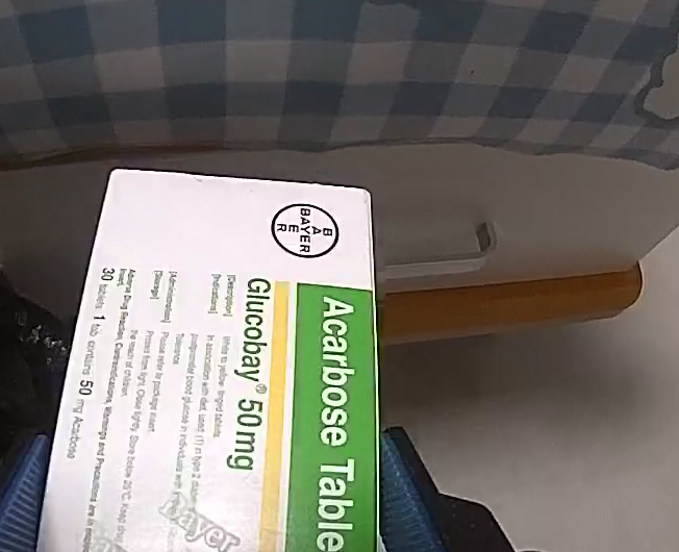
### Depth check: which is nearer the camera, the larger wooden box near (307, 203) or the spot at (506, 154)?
Not in view

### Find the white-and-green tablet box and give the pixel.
(234, 428)

